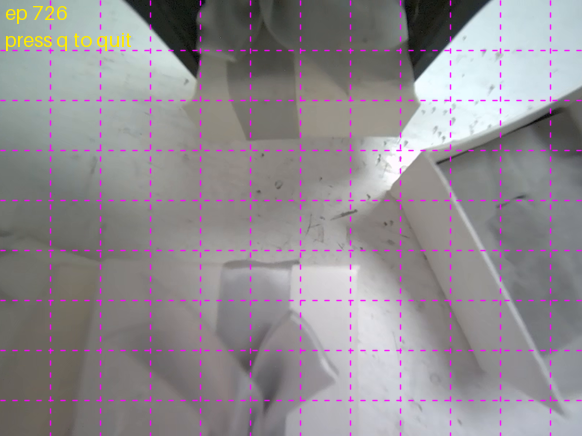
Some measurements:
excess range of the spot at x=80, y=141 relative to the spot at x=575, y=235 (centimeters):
4.9
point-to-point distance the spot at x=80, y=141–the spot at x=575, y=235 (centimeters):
21.1
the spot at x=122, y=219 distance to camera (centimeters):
11.6
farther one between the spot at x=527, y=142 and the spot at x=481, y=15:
spot at x=481, y=15
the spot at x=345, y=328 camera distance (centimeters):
6.3
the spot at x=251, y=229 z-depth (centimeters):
10.8
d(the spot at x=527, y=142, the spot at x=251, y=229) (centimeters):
11.3
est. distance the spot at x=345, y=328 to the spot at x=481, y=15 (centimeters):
15.3
